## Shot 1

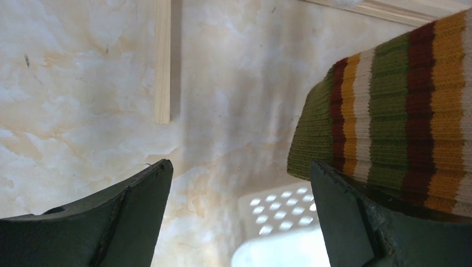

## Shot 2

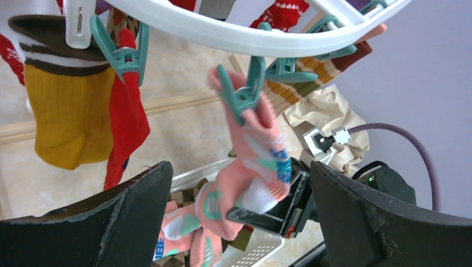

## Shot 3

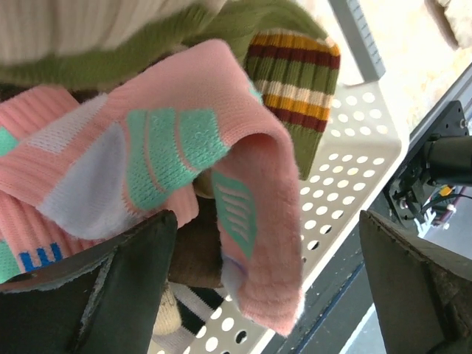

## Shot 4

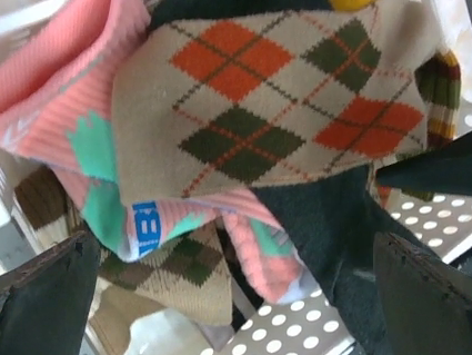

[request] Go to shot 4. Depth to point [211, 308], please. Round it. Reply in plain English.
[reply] Around 10 inches.
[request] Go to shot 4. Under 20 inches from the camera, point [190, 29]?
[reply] Yes.
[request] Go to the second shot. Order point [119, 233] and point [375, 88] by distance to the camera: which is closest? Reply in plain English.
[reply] Closer: point [119, 233]
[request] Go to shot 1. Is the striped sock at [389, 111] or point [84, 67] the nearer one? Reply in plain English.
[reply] The striped sock at [389, 111], it seems.
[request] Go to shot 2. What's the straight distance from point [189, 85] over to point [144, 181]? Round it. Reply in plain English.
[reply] Somewhere around 22 inches.
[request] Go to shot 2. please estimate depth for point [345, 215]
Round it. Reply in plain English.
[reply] Point [345, 215] sits about 4 inches away.
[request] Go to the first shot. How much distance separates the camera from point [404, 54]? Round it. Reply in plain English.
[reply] The depth is 4 inches.
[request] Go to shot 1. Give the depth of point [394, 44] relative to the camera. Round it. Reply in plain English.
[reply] 4 inches, roughly.
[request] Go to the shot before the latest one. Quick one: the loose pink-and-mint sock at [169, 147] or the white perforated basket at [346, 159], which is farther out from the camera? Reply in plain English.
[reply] I think the white perforated basket.
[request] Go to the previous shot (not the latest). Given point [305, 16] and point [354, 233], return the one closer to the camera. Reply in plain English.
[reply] It's point [305, 16].
